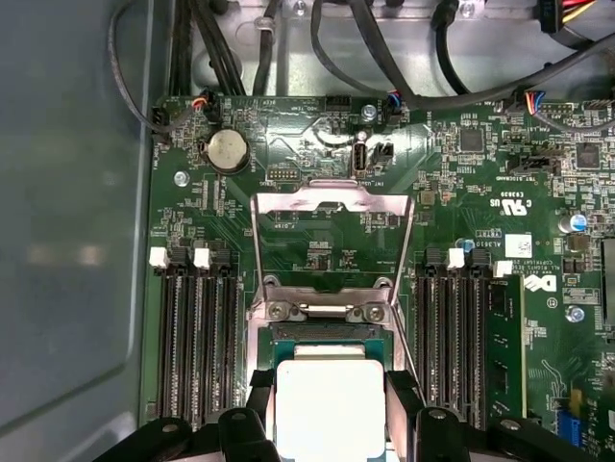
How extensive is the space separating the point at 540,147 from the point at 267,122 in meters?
0.14

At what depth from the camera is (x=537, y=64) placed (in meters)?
0.21

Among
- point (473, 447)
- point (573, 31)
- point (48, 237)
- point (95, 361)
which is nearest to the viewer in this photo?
point (473, 447)

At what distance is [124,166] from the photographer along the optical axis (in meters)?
0.17

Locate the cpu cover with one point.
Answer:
(332, 198)

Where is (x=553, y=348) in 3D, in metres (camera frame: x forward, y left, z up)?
(0.182, -0.119, -0.055)

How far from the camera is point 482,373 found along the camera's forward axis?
0.18 metres

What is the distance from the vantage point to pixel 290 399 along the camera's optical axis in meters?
0.14

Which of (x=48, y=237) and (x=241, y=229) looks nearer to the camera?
(x=48, y=237)

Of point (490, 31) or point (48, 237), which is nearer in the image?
point (48, 237)

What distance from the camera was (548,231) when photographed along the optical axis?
0.19m

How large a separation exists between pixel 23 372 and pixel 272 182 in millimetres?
124

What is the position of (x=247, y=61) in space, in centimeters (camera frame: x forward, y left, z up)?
(21.5, 3.4, 9.9)

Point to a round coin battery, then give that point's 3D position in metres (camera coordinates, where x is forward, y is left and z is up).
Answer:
(229,150), at (0.187, 0.038, 0.042)

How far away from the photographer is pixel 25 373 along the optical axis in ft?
0.38

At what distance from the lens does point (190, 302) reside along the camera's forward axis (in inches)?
7.29

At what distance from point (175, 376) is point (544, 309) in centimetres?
18.3

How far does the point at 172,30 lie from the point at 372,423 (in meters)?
0.22

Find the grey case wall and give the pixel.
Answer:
(67,241)

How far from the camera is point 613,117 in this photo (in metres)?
0.19
